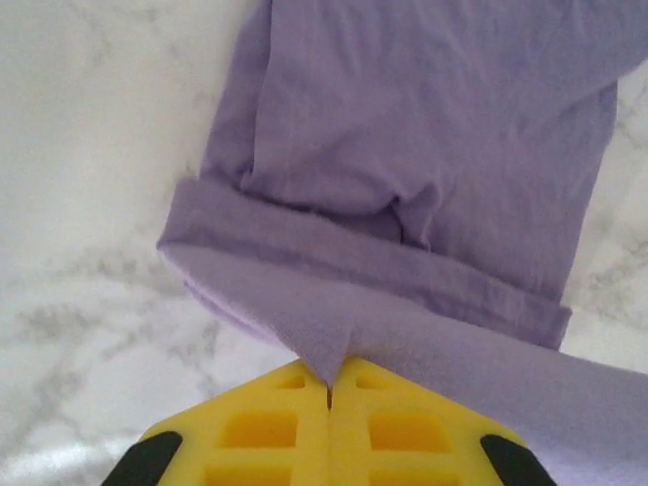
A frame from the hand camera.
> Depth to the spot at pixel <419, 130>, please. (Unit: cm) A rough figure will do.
Somewhere near 25 centimetres.
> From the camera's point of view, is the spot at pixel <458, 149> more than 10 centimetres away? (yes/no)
Yes
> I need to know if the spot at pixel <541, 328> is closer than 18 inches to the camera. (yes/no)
Yes
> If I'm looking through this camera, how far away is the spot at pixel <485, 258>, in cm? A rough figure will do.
Somewhere near 27 centimetres.
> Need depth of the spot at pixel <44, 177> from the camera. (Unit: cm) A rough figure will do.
The spot at pixel <44, 177> sits about 19 centimetres away.
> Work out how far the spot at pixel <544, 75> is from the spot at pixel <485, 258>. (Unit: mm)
They're about 116 millimetres apart.
